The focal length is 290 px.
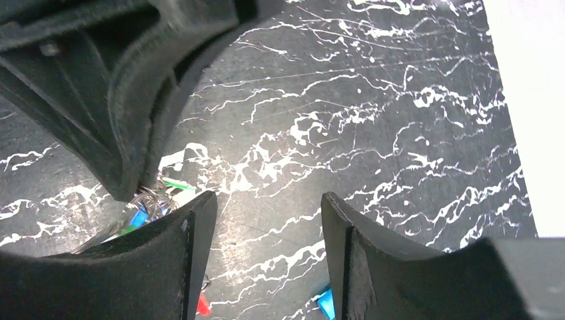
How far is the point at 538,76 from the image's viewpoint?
43.9 centimetres

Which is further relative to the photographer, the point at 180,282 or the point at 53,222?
the point at 53,222

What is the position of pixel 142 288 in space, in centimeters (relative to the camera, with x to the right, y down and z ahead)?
(-3.3, 2.9, 6.7)

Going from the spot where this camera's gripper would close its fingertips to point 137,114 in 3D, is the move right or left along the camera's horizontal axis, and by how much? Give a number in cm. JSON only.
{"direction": "left", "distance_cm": 4.0}

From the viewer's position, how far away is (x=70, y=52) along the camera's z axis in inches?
3.65

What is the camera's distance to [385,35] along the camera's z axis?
1.240 feet

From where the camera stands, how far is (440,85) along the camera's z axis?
41.0 cm

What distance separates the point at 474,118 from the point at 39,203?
1.756ft

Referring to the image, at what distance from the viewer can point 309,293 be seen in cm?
31.1

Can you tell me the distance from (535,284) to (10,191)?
0.307 meters

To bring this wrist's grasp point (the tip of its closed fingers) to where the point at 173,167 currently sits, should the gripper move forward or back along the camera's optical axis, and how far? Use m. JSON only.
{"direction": "forward", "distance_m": 0.119}

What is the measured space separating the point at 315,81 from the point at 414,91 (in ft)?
0.498

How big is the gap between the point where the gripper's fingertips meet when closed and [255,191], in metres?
0.149

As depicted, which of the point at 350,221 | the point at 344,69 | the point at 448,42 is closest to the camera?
the point at 350,221

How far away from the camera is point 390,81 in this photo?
375 millimetres

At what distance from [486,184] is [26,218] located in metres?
0.548

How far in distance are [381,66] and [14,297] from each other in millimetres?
397

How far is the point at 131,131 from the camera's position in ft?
0.324

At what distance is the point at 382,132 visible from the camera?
36.4 cm

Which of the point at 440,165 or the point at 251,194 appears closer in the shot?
the point at 251,194

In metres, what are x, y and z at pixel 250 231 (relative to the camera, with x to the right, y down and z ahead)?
(-0.032, 0.069, 0.292)

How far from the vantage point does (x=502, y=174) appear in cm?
44.7

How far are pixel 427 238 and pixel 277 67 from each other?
0.953 feet

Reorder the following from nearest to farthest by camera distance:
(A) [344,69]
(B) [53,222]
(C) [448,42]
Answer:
(B) [53,222], (A) [344,69], (C) [448,42]

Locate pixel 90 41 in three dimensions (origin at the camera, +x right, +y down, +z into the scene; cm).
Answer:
(-5.6, -3.5, 8.2)

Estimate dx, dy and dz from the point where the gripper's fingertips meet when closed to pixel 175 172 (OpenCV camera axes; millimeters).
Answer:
(-92, -9, 120)

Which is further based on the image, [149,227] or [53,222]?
[53,222]
